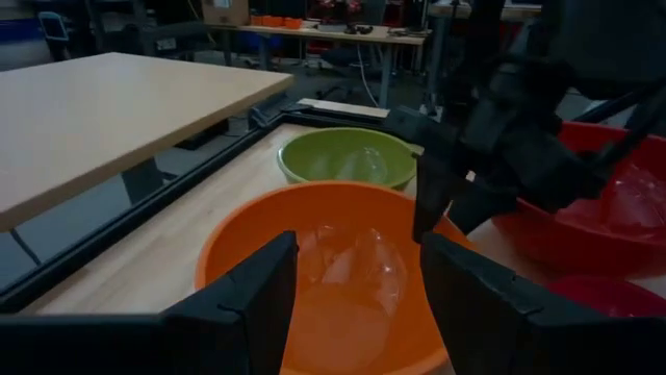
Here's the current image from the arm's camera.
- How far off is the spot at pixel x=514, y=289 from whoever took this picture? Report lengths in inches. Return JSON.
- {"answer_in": 2.7}
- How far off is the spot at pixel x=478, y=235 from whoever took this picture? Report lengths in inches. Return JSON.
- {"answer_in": 17.5}
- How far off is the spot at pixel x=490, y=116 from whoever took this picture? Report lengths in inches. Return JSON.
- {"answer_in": 10.6}
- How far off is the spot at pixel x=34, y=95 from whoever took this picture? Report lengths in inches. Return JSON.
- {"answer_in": 31.4}
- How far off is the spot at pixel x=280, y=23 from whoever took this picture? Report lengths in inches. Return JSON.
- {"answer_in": 107.6}
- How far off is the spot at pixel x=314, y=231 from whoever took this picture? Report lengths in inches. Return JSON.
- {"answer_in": 14.5}
